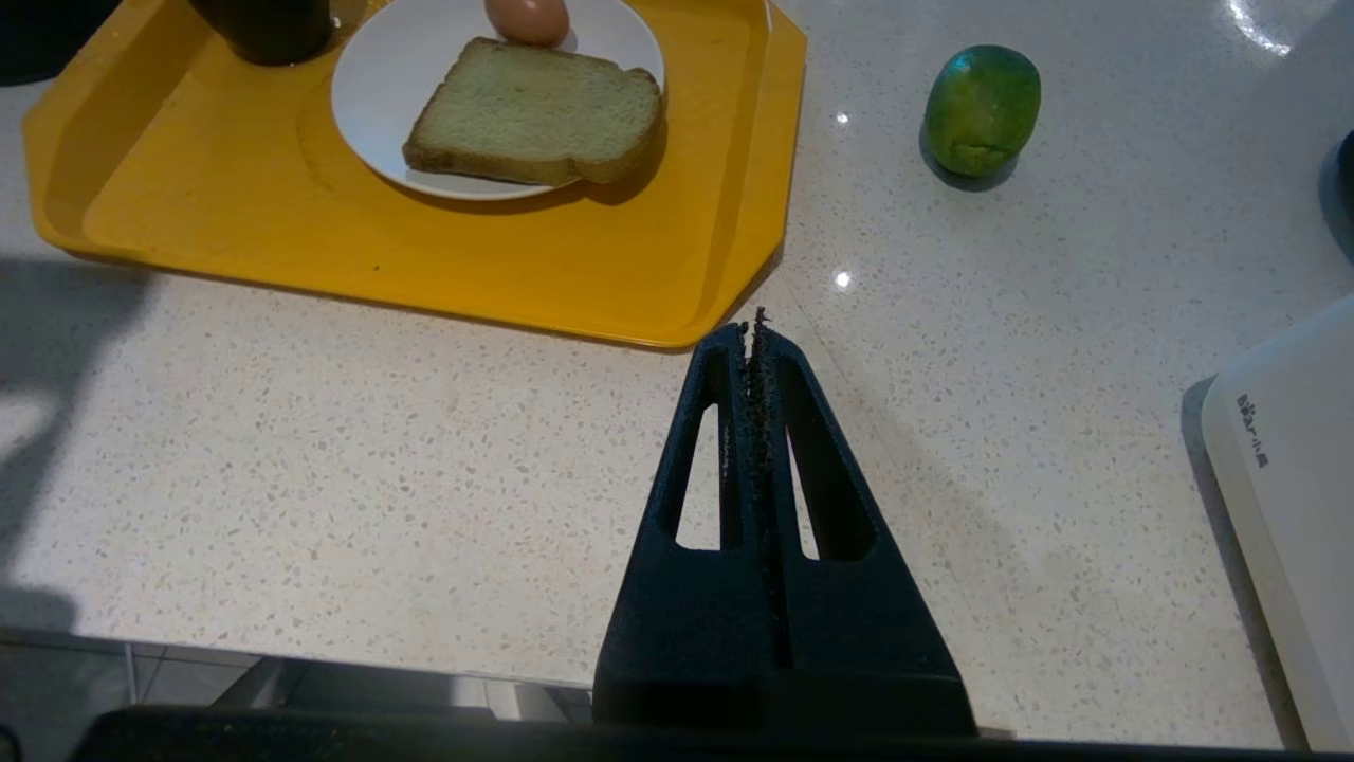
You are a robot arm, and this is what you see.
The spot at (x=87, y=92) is two centimetres above the counter.
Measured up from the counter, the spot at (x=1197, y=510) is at zero centimetres.
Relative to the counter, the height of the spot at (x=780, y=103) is three centimetres.
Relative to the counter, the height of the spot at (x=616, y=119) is three centimetres.
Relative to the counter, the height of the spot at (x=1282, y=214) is zero centimetres.
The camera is thirty-one centimetres above the counter.
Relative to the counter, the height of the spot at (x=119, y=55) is two centimetres.
